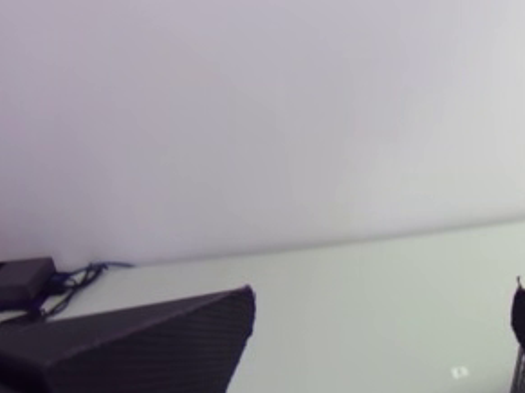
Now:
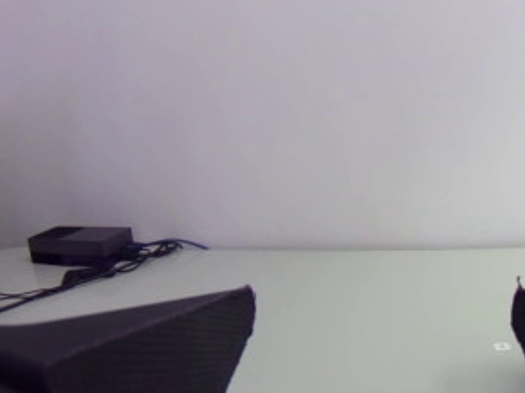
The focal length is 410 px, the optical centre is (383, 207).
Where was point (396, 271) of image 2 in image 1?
[336, 277]
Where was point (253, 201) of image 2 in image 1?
[175, 212]
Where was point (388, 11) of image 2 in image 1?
out of view
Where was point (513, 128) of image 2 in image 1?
[447, 109]
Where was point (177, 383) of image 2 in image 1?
on the gripper
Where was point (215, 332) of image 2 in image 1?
on the gripper
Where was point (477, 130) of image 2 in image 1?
[408, 114]
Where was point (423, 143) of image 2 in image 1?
[351, 133]
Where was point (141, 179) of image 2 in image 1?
[54, 202]
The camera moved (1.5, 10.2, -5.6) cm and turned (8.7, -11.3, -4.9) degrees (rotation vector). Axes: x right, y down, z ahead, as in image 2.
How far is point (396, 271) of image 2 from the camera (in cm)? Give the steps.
In image 1: (336, 277)
Lens distortion: small
Corrected for the turn = (336, 277) rotated by (-8.7, 11.3, 4.9) degrees = (408, 342)
Disparity in y = 342 - 271 = 71 px
Pixels from centre = 342 - 207 = 135 px
Depth = (focal length * move down - pixels from centre * move ahead) / disparity = (410 * 10.2 - 135 * (-5.6)) / 71 = (4182 - (-756)) / 71 = 4938 / 71 = 69.5 cm
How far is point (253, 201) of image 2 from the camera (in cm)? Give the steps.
In image 1: (175, 212)
Lens distortion: too large to triangulate
Estimated depth: about 78.5 cm
